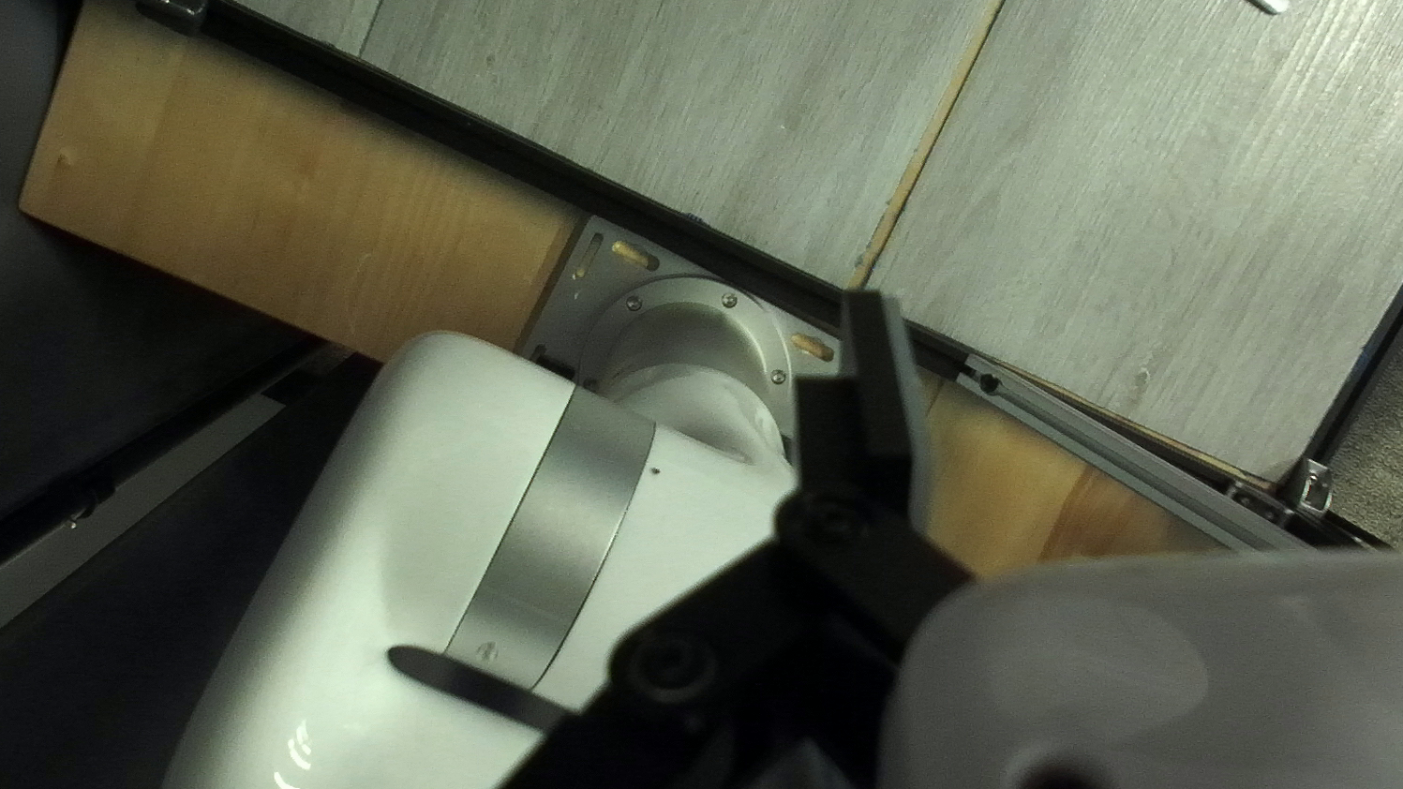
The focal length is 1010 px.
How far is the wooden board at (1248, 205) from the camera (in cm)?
63.7
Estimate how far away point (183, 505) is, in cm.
71.3
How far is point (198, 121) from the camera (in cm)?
56.9
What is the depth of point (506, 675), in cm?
33.6
